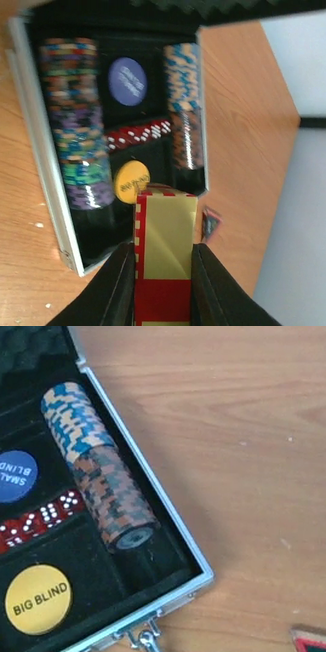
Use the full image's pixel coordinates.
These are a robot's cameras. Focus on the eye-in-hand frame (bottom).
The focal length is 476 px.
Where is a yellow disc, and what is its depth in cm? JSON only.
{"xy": [37, 597], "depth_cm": 32.4}
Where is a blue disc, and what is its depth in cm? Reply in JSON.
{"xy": [9, 474], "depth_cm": 38.4}
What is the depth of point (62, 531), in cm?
34.4
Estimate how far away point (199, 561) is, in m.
0.295
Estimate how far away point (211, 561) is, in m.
0.326
